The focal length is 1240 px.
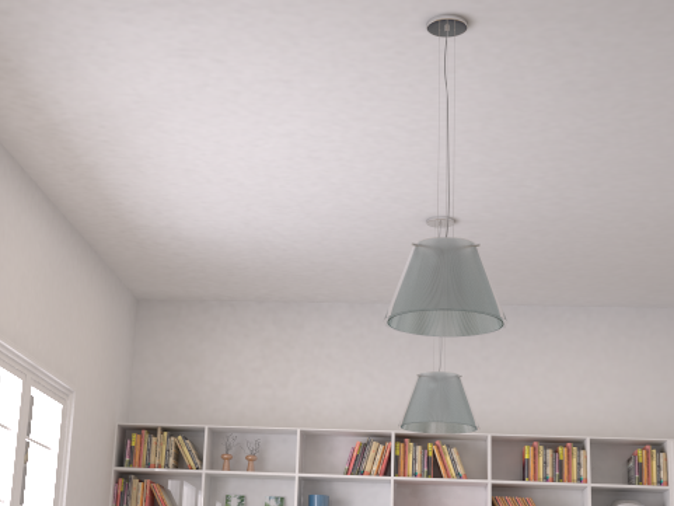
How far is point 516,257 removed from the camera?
26.8ft

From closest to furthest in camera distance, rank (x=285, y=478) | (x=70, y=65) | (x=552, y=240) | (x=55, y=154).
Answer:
(x=70, y=65) → (x=55, y=154) → (x=552, y=240) → (x=285, y=478)

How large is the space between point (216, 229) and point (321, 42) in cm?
273

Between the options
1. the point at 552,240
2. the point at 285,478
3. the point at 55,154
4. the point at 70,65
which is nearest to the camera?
the point at 70,65

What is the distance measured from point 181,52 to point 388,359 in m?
4.42

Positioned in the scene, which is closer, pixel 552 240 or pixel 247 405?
pixel 552 240

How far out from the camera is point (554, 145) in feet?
20.7

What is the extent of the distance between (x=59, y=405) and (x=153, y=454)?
4.69 feet

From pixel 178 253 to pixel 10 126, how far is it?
89.1 inches

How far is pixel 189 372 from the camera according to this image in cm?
941

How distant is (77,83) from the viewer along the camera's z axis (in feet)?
18.7

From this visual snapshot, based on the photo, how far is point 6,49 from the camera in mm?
5384

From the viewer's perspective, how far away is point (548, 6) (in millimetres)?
4914

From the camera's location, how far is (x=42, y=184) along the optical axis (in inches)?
278

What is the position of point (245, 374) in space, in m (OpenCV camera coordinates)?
(-0.69, 0.92, 9.37)

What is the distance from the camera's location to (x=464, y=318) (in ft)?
16.1

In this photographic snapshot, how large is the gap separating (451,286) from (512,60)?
1305 millimetres

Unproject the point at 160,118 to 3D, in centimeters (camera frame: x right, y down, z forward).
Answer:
(-87, -66, 609)

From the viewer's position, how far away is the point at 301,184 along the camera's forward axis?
695 cm

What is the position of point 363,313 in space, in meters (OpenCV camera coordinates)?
(0.20, 0.46, 9.45)

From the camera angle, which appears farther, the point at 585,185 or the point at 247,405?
the point at 247,405

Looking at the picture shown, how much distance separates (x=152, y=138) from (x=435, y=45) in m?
1.76

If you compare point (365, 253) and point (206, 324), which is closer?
point (365, 253)
